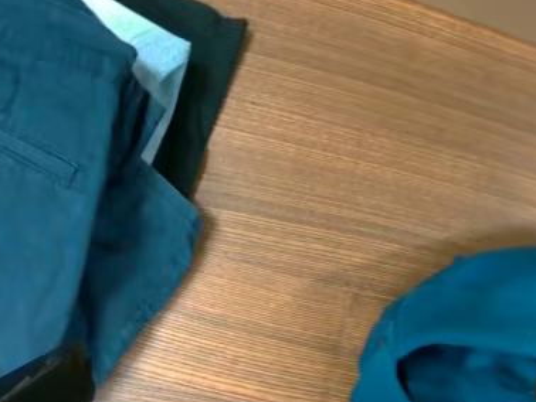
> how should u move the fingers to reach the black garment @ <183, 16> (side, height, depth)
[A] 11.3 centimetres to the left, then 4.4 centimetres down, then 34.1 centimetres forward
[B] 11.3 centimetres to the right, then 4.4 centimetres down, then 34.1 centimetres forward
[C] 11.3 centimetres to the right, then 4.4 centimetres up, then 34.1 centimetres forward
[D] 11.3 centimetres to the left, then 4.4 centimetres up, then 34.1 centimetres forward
[D] 11.3 centimetres to the left, then 4.4 centimetres up, then 34.1 centimetres forward
